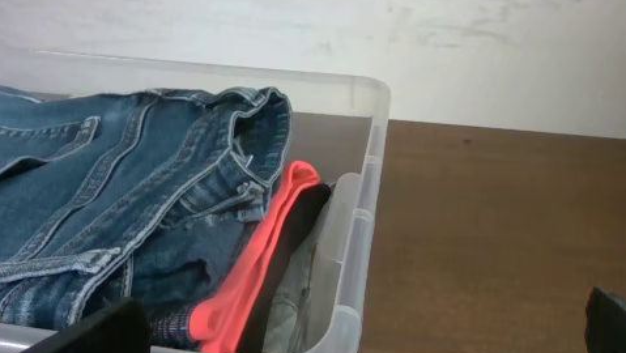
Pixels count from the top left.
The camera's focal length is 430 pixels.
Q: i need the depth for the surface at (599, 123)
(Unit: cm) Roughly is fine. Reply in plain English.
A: About 58 centimeters from the camera.
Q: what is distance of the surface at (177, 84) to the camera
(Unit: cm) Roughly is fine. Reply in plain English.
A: The camera is 37 centimeters from the surface at (177, 84).
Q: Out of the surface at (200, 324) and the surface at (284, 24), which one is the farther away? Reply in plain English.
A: The surface at (284, 24) is more distant.
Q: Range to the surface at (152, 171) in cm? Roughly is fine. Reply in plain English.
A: Its depth is about 27 centimeters.
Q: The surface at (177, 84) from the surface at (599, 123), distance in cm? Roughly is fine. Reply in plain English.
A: Estimated: 57 centimeters.
